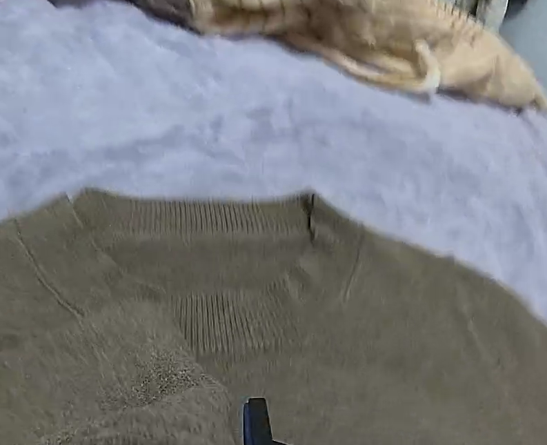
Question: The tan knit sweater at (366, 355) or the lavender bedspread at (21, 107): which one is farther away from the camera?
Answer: the lavender bedspread

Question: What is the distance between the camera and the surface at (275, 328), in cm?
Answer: about 19.5 centimeters

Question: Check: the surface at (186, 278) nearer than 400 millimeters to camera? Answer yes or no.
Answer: yes

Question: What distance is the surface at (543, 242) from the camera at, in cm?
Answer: about 34.6 centimeters

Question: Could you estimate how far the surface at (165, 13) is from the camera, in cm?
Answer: about 37.8 centimeters

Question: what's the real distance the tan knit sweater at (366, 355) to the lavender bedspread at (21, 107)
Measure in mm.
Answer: about 267 millimeters

